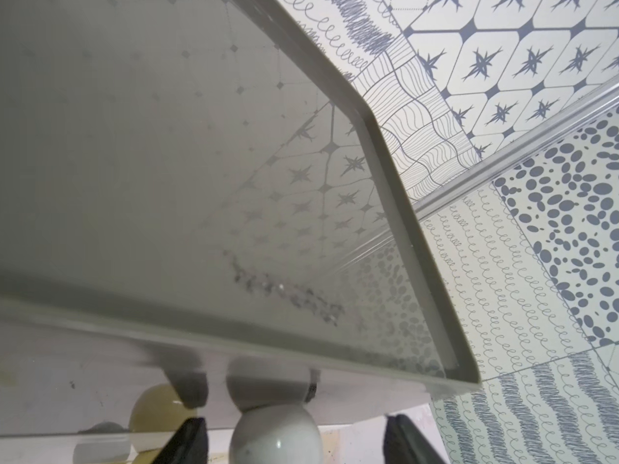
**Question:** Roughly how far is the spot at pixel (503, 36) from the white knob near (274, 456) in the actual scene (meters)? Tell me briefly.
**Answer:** About 0.523 m, straight-line.

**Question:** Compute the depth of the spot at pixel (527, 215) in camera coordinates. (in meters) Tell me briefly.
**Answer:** Its depth is about 0.633 m.

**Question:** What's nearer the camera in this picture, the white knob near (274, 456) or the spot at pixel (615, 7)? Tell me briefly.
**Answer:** The white knob near (274, 456), it seems.

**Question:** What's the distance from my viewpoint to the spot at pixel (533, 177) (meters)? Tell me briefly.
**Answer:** Somewhere near 0.641 m.

